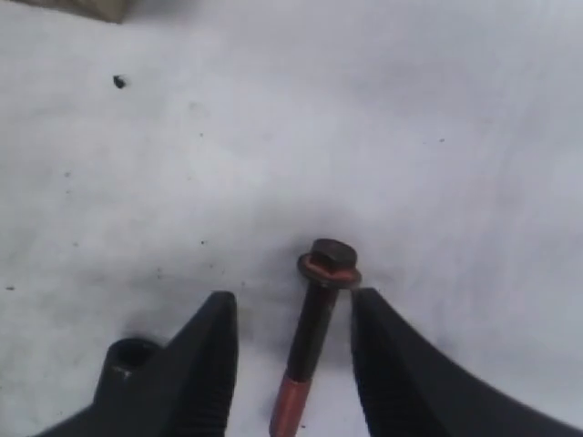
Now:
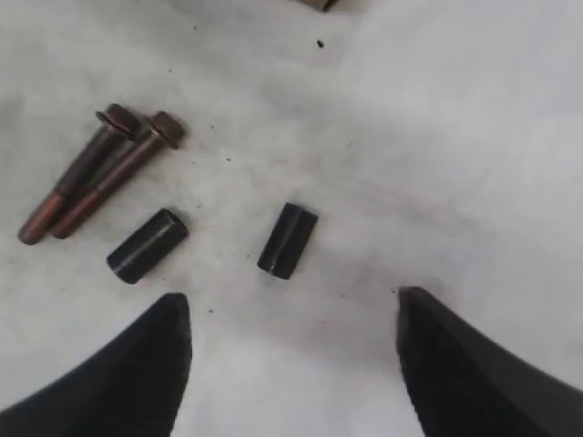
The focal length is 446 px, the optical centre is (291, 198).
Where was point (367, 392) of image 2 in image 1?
out of view
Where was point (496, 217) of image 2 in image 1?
[453, 306]
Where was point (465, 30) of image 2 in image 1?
[382, 18]
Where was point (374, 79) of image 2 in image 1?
[233, 126]
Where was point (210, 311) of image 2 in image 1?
out of view
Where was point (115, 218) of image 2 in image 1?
out of view
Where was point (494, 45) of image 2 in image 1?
[433, 36]
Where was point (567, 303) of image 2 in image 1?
[564, 404]
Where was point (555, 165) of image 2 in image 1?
[544, 217]
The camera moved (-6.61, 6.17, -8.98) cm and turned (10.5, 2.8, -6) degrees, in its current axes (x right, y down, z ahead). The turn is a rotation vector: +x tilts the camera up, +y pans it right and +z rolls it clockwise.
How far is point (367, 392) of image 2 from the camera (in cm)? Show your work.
Match in image 1: out of view, so can't triangulate
Depth by eye ≈ 23.5 cm
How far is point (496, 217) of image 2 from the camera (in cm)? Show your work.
Match in image 1: (453, 306)
Lens distortion: small
Corrected for the turn = (453, 306) rotated by (-10.5, -2.8, 6) degrees = (422, 411)
Parallax in y = 411 − 217 = 194 px
Pixels from centre = 411 − 198 = 213 px
Depth = (focal length × move down − pixels from centre × move ahead) / parallax = (446 × 6.17 − 213 × (-8.98)) / 194 = (2751.82 − (-1912.74)) / 194 = 4664.56 / 194 = 24.0 cm
